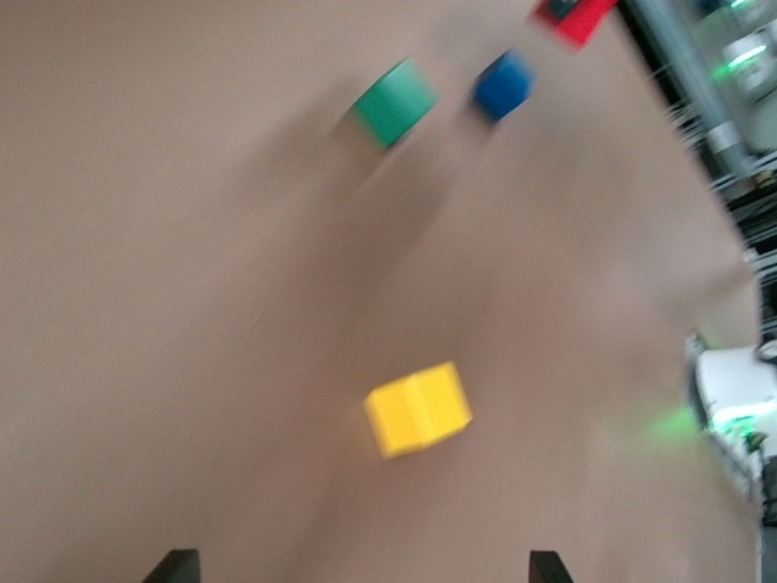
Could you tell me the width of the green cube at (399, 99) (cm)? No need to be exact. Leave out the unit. 7
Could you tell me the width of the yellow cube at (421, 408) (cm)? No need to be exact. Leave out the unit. 5
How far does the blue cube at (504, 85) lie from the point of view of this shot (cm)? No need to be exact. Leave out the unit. 67
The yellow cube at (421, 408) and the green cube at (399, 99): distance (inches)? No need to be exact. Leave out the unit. 11
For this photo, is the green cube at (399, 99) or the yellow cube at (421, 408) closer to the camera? yellow cube
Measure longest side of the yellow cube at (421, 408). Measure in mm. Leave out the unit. 77
